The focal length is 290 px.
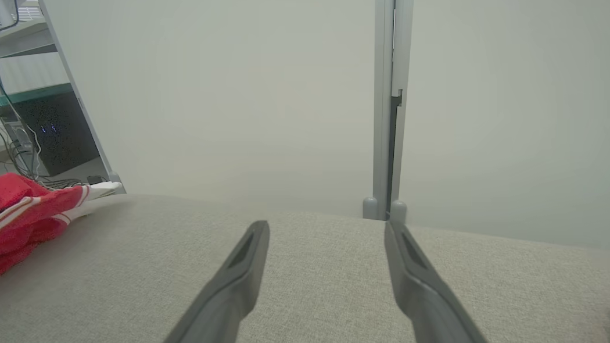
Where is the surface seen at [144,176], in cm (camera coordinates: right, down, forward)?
(-57.4, 2.0, 106.4)

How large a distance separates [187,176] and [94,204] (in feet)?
1.46

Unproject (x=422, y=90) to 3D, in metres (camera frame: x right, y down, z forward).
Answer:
(0.241, -0.165, 0.597)

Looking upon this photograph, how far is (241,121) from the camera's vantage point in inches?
31.82

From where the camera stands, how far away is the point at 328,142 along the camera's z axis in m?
0.73

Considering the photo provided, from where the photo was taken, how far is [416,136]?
2.085ft

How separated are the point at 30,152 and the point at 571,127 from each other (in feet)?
7.86

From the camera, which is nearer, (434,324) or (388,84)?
(434,324)

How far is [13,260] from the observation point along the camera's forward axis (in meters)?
0.39

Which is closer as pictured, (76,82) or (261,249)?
(261,249)

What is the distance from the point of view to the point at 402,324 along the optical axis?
0.768 ft

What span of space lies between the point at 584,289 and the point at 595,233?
17.63 inches

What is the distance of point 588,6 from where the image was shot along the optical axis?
1.454ft

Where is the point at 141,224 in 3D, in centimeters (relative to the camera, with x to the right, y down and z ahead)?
(-25.8, 8.5, 45.9)

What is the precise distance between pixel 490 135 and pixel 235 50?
1.998 ft

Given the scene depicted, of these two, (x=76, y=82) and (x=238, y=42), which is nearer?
(x=238, y=42)

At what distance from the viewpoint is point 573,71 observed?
1.576 ft

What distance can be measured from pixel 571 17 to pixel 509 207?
368 mm

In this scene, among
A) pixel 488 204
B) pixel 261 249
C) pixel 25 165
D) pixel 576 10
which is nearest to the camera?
pixel 261 249

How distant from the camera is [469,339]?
5.8 centimetres

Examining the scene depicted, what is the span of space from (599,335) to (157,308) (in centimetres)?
40.4

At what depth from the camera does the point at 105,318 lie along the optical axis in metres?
0.28

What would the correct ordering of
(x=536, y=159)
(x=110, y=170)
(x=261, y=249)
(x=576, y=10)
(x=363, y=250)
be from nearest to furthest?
(x=261, y=249) < (x=363, y=250) < (x=576, y=10) < (x=536, y=159) < (x=110, y=170)
